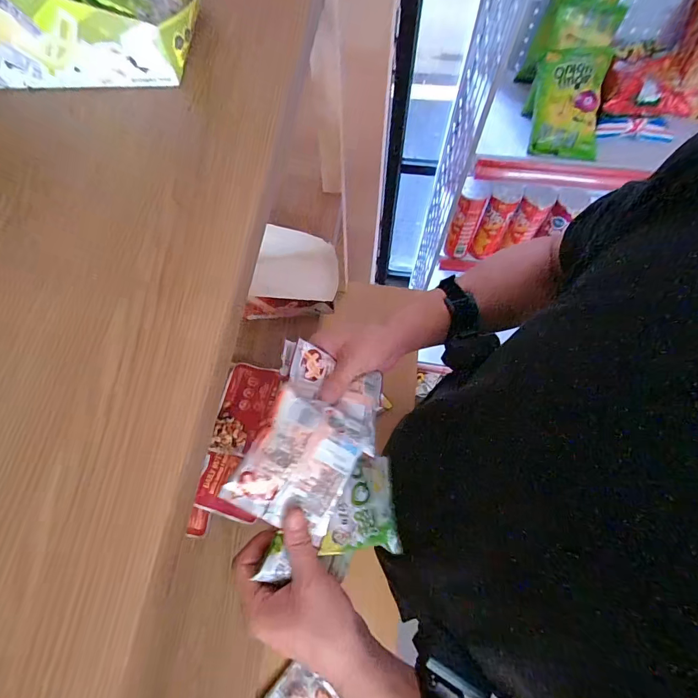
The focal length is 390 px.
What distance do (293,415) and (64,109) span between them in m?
0.303

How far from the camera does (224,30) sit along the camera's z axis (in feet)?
1.816

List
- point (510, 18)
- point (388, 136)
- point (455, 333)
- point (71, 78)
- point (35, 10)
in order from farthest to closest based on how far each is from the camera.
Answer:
point (388, 136), point (510, 18), point (455, 333), point (71, 78), point (35, 10)

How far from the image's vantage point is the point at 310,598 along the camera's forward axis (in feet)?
1.062

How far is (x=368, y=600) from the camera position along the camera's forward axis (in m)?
0.670

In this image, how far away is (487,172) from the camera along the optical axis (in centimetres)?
77.3

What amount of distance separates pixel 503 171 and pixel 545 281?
43.4cm

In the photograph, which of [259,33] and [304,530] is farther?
[259,33]

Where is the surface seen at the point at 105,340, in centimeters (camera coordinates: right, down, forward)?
(-15.0, -0.5, 24.2)

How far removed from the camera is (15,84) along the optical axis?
11.87 inches

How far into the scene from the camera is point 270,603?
1.066ft

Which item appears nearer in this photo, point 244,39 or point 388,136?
point 244,39

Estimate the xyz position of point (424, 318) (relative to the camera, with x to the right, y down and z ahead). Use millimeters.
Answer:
(90, -36, 464)

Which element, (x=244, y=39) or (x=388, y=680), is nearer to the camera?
(x=388, y=680)

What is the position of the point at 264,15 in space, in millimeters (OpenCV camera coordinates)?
(-112, -443, 520)

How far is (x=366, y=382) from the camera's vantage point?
1.447 feet

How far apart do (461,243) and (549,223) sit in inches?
7.99

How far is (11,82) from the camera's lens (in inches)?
11.81

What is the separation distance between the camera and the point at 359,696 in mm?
310

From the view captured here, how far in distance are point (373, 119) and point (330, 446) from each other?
116.1 centimetres

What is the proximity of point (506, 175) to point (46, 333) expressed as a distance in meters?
0.809

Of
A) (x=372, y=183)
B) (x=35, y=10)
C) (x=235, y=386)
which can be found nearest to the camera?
(x=35, y=10)

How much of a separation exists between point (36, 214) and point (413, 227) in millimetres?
1878
